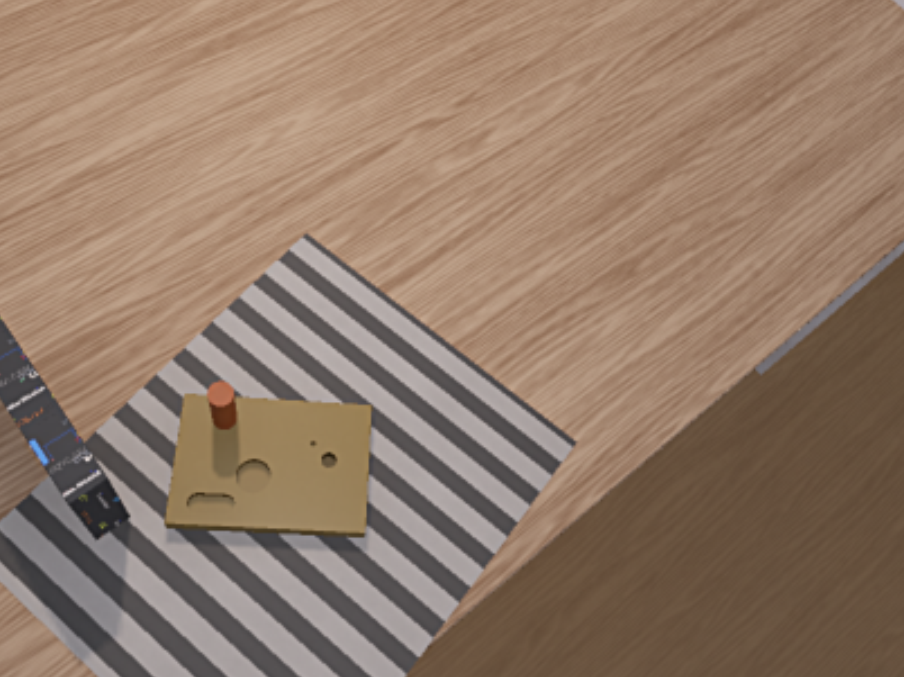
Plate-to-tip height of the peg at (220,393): 69 mm
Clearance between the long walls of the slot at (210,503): 20 mm
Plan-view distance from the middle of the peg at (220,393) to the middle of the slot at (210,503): 87 mm
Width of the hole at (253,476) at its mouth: 35 mm
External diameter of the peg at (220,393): 25 mm
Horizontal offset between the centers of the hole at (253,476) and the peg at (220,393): 68 mm
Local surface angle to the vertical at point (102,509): 0 deg
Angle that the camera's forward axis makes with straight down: 26 deg
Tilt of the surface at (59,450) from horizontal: 0 deg
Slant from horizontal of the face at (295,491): 0 deg
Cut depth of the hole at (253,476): 10 mm
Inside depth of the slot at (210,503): 9 mm
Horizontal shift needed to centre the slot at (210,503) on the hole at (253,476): 48 mm
